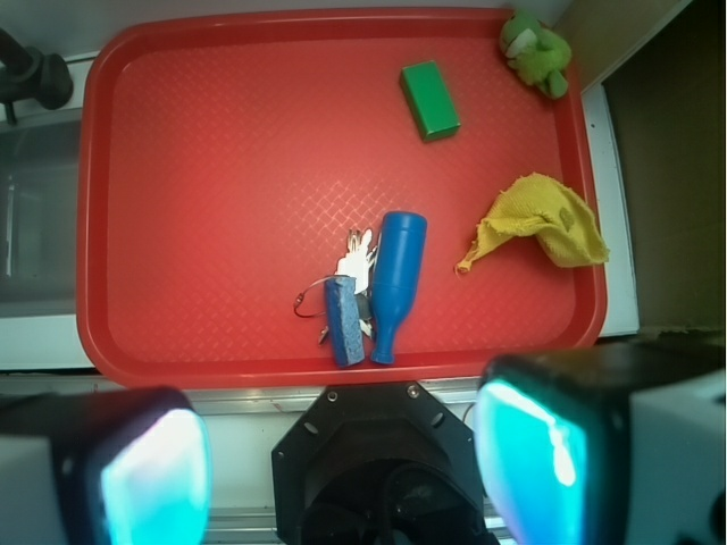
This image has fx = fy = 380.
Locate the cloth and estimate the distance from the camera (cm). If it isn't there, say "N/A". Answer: (543, 217), 28.7 cm
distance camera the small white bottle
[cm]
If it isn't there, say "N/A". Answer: N/A
